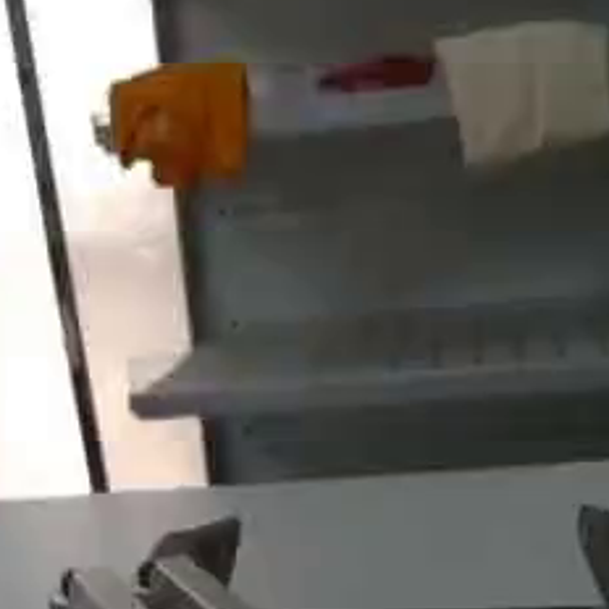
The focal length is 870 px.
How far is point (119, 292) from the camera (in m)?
1.81
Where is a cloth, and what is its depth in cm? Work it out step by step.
Position in the image: (526, 72)
Opposite edges: (518, 25), (544, 148)
Apparent size = sqrt((544 - 518)**2 + (148 - 25)**2) = 126 px
Actual size ~ 15.4 cm
Depth = focal length * actual size / apparent size = 870 * 15.4 / 126 = 106.3 cm
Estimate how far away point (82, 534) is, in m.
0.58
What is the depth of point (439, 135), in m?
1.45
